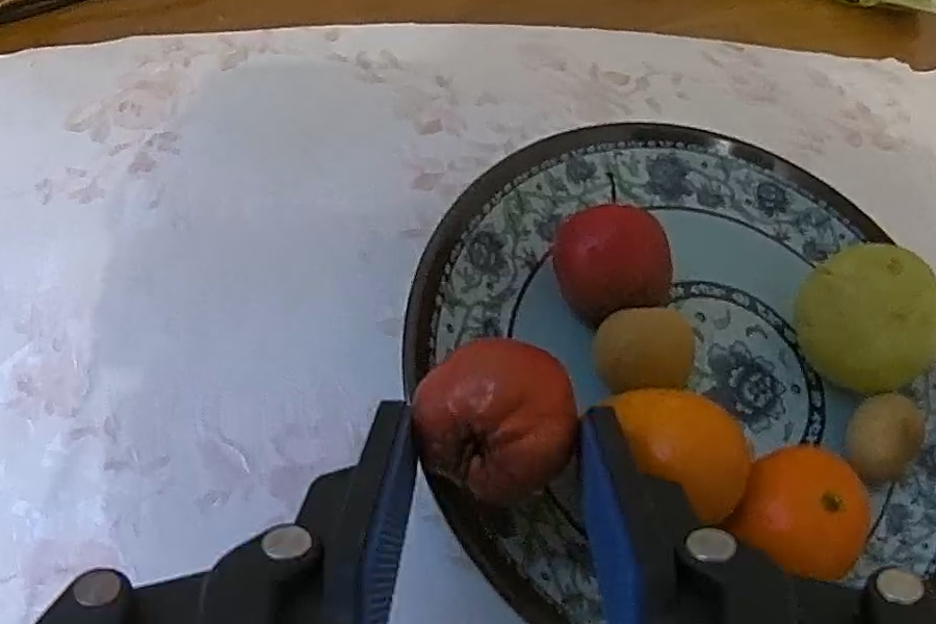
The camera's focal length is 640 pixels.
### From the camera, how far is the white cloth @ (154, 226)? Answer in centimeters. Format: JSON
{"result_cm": 17.6}

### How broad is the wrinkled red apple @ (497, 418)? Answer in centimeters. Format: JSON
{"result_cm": 3.0}

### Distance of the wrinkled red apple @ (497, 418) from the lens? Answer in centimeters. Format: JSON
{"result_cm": 11.0}

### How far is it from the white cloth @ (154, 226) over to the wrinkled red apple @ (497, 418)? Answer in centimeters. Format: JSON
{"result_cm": 12.9}

